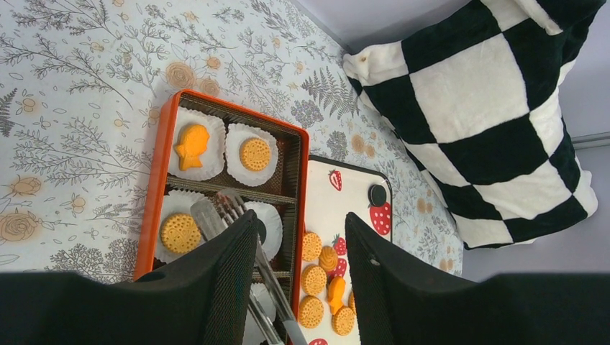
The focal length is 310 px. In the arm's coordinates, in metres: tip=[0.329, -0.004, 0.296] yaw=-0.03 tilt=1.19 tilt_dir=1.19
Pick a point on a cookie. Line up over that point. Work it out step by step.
Cookie: pixel (180, 236)
Going straight down, the gripper lands at: (158, 225)
Gap right in the picture ≈ 0.036 m
Gap up in the picture ≈ -0.013 m
Picture right, in the arm's axes = (cos(yaw), sin(yaw)) = (cos(-0.03), sin(-0.03)) = (1.000, -0.030)
Picture up, in the arm's axes = (-sin(yaw), cos(yaw)) = (0.030, 1.000)
Move = gap right * picture right + gap up * picture up = 0.036 * (1.000, -0.030) + (-0.013) * (0.030, 1.000) = (0.036, -0.014) m
Target = tip + move = (0.329, -0.004) + (0.036, -0.014) = (0.365, -0.018) m
Distance to move = sqrt(0.036^2 + (-0.014)^2) = 0.039 m
Lined up before the move (within 0.02 m)? 0.039 >= 0.02, so no
